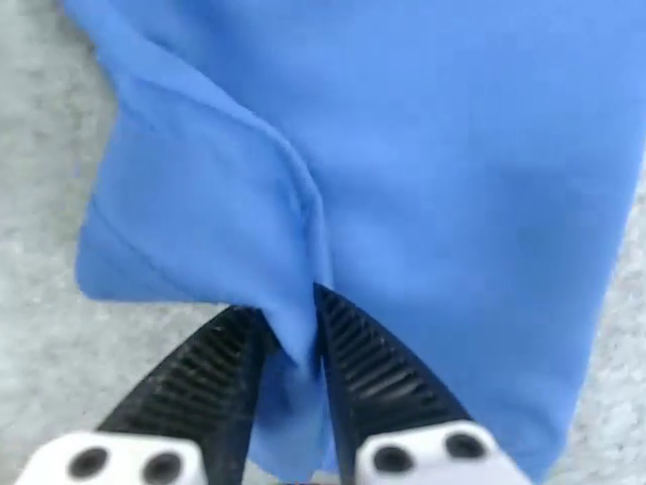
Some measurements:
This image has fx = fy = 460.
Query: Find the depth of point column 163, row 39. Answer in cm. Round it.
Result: 12 cm
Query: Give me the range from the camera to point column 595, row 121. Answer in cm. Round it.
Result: 12 cm
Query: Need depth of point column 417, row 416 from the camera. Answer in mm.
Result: 85 mm
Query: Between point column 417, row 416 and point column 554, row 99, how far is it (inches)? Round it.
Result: 3 in
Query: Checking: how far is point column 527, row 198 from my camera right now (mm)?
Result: 131 mm
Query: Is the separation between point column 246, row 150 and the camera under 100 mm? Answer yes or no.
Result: No
